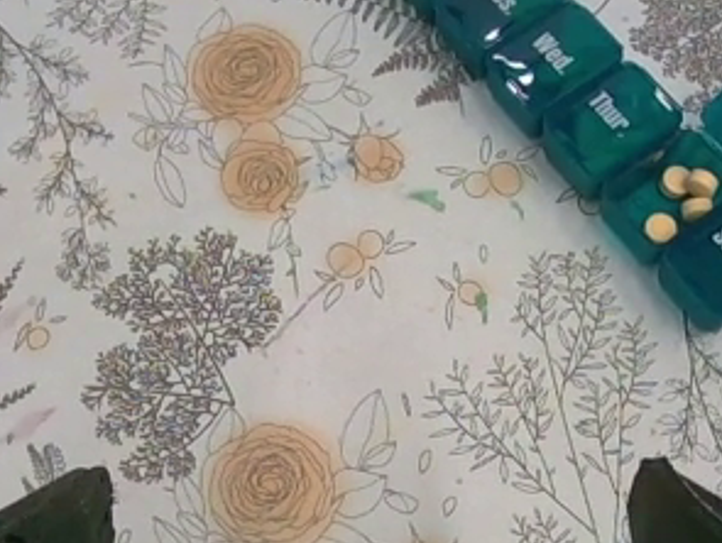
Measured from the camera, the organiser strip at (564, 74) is 12 inches away.
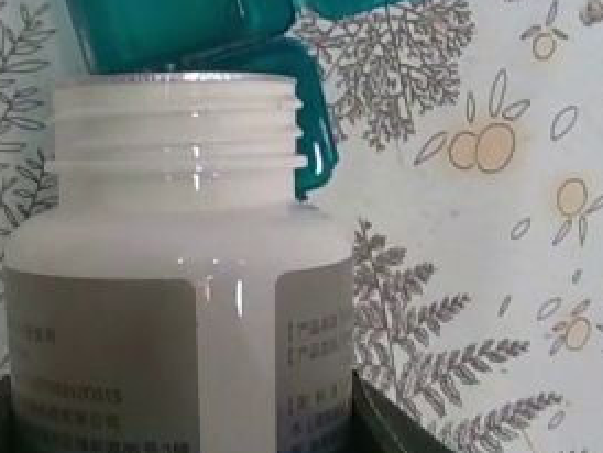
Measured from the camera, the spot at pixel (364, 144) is 8 inches away.
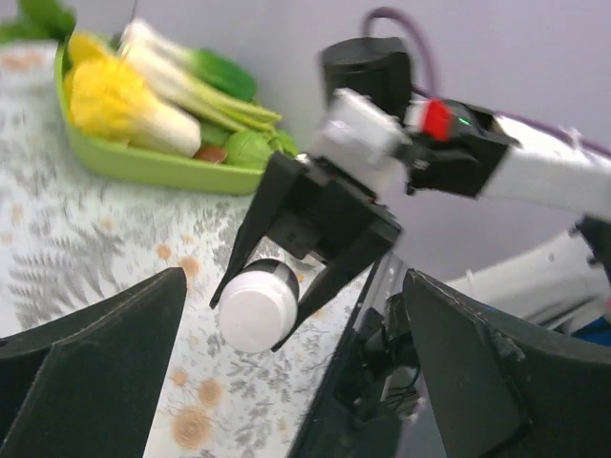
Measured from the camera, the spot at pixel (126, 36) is 22 inches away.
